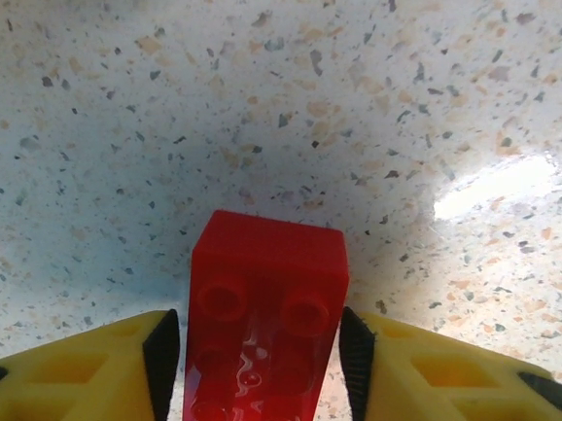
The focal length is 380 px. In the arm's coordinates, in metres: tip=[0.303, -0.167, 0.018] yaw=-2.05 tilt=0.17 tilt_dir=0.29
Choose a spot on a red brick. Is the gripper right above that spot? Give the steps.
Red brick: at (265, 295)
Going straight down, the gripper lands at: (259, 331)
Gap right in the picture ≈ 0.003 m
Gap up in the picture ≈ 0.018 m
Picture right, in the arm's axes = (cos(yaw), sin(yaw)) = (cos(-2.05), sin(-2.05)) = (-0.461, -0.887)
Picture up, in the arm's axes = (-sin(yaw), cos(yaw)) = (0.887, -0.461)
Move = gap right × picture right + gap up × picture up = 0.003 × (-0.461, -0.887) + 0.018 × (0.887, -0.461) = (0.015, -0.011) m
New position = tip + move = (0.303, -0.167) + (0.015, -0.011) = (0.318, -0.178) m
Distance to move = √(0.015² + (-0.011)²) = 0.019 m
Lined up (within 0.02 m)? 0.019 < 0.02, so yes
